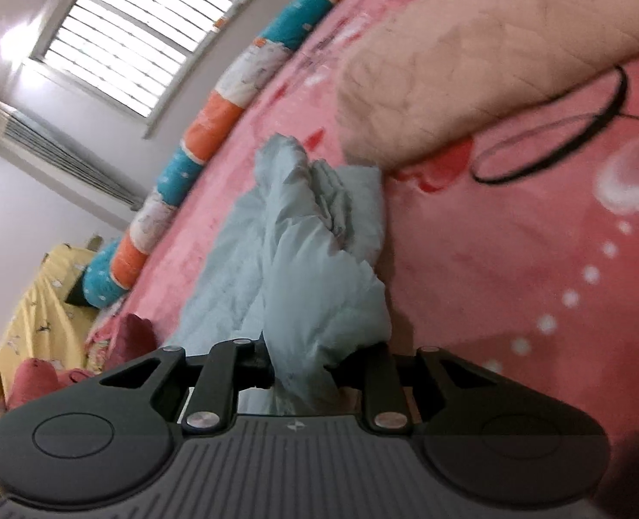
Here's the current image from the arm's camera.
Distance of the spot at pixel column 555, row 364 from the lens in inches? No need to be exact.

4 in

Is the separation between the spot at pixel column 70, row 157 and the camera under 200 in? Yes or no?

yes

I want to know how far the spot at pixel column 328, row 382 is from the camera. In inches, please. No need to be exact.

4 in

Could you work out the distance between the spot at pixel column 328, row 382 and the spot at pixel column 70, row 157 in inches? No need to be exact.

116 in

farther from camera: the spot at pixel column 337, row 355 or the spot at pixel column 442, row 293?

the spot at pixel column 442, row 293

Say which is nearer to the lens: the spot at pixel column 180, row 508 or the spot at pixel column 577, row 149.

the spot at pixel column 180, row 508

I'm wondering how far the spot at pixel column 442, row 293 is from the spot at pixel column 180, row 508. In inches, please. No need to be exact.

6 in

